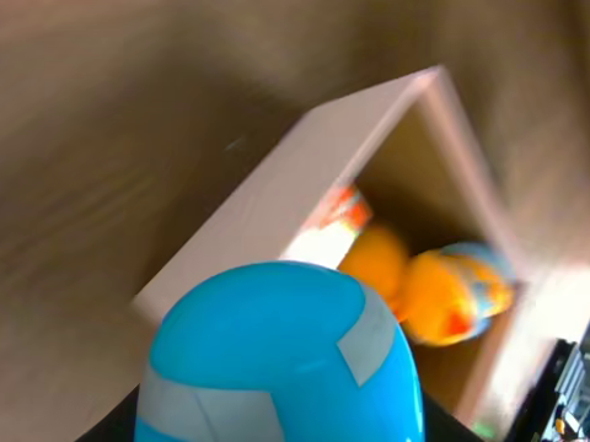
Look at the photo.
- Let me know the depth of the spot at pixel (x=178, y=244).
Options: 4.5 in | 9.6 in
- 9.6 in
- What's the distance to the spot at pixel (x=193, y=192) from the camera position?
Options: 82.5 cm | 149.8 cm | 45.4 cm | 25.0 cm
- 25.0 cm
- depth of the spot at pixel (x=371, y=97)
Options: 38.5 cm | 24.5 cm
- 24.5 cm
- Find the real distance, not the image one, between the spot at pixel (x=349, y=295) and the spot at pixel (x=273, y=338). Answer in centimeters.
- 1.8 cm
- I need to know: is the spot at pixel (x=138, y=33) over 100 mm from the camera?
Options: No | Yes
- Yes
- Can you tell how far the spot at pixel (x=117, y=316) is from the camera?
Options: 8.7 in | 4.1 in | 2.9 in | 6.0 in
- 8.7 in
